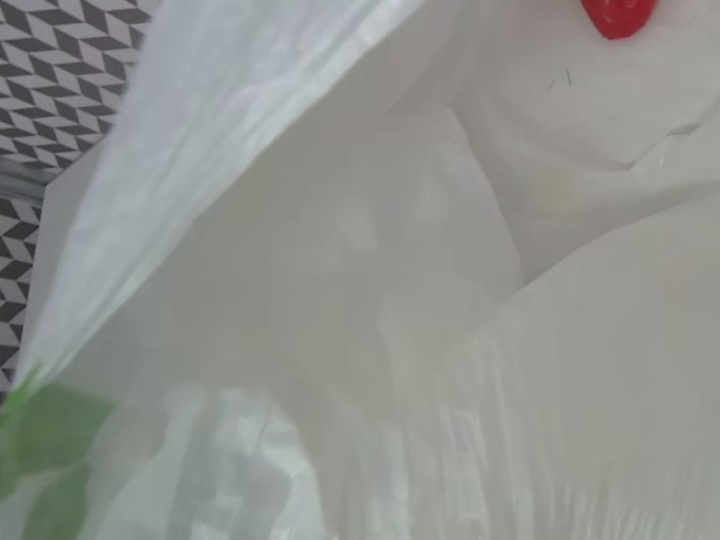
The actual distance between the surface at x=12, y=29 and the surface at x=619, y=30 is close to 55.0 cm.
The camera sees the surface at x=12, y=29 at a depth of 58.8 cm.
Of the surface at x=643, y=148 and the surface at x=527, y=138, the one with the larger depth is the surface at x=527, y=138.
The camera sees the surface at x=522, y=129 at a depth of 28.8 cm.
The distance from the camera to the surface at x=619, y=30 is 25.3 cm.
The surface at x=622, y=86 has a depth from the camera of 25.3 cm.
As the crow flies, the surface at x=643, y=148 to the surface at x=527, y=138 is 6.5 cm.
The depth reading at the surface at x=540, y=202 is 27.3 cm.
